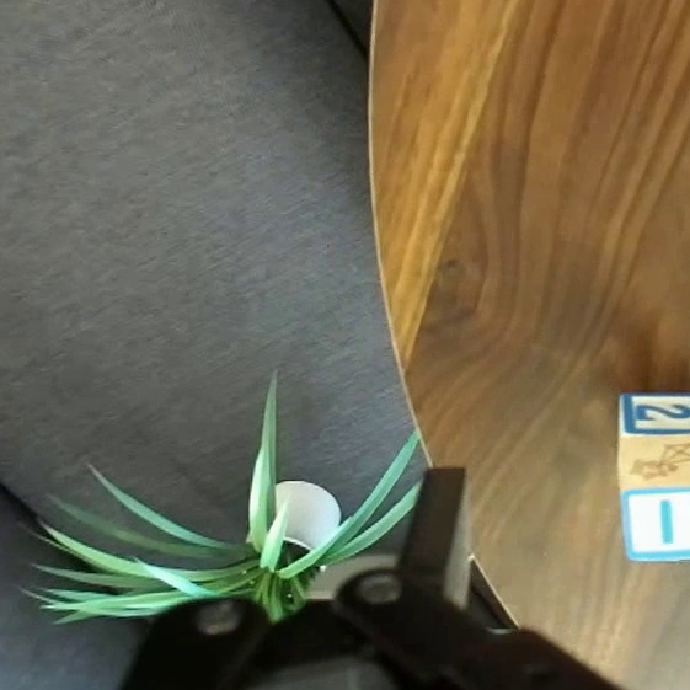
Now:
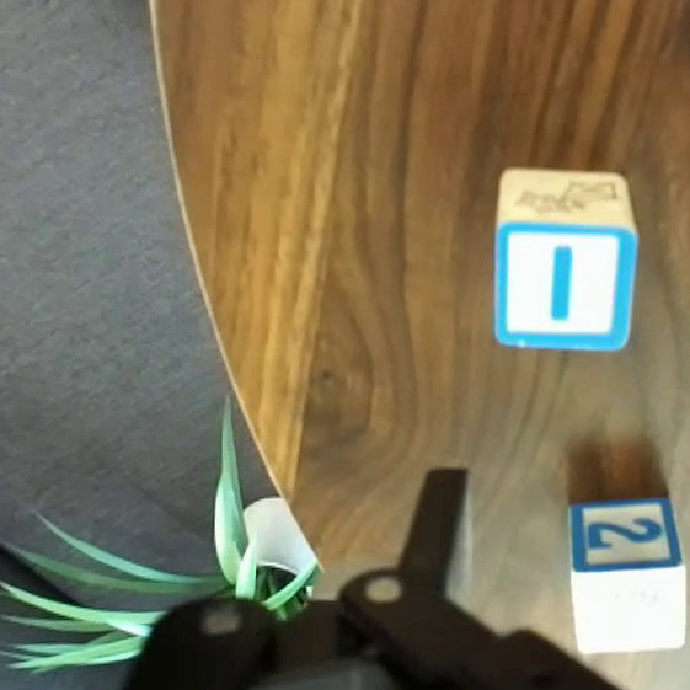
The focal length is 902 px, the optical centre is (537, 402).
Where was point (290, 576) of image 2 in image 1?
[306, 550]
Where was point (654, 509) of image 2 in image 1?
[688, 400]
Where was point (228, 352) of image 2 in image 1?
[380, 238]
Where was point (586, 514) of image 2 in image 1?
[634, 400]
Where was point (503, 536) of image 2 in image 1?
[565, 416]
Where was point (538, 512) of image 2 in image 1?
[596, 395]
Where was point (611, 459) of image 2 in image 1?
[659, 354]
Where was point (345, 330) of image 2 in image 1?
[471, 228]
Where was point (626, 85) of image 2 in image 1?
out of view
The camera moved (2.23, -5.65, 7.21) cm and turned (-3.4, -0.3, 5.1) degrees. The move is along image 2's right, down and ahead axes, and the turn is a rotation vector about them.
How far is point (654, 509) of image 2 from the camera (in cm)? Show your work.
Same point in image 1: (688, 400)
Lens distortion: small
Corrected for the turn = (688, 400) rotated by (3.4, 0.3, -5.1) degrees = (690, 333)
Parallax in y = 333 − 509 = -176 px
Pixels from centre = 333 − 402 = -69 px
Depth = (focal length × move down − pixels from centre × move ahead) / parallax = (902 × (-5.65) − (-69) × 7.21) / (-176) = (-5096.3 − (-497.49)) / (-176) = -4598.81 / (-176) = 26.1 cm
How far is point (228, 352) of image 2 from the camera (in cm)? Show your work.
Same point in image 1: (380, 238)
Lens distortion: small
Corrected for the turn = (380, 238) rotated by (3.4, 0.3, -5.1) degrees = (366, 197)
Parallax in y = 197 − 352 = -155 px
Pixels from centre = 197 − 402 = -205 px
Depth = (focal length × move down − pixels from centre × move ahead) / parallax = (902 × (-5.65) − (-205) × 7.21) / (-155) = (-5096.3 − (-1478.05)) / (-155) = -3618.25 / (-155) = 23.3 cm
